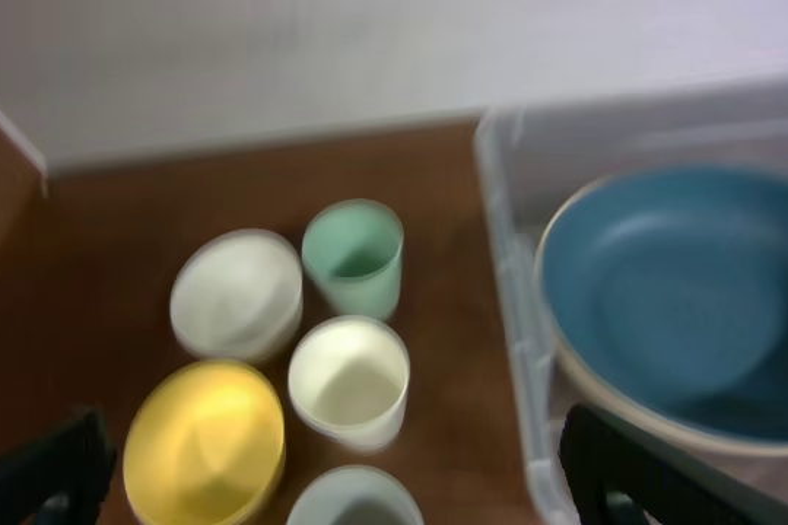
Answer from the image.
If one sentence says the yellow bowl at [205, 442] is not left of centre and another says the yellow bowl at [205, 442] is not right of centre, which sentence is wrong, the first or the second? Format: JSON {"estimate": "the first"}
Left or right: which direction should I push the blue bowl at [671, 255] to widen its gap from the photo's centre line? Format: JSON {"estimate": "right"}
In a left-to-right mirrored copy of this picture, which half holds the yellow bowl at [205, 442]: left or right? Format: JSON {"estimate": "right"}
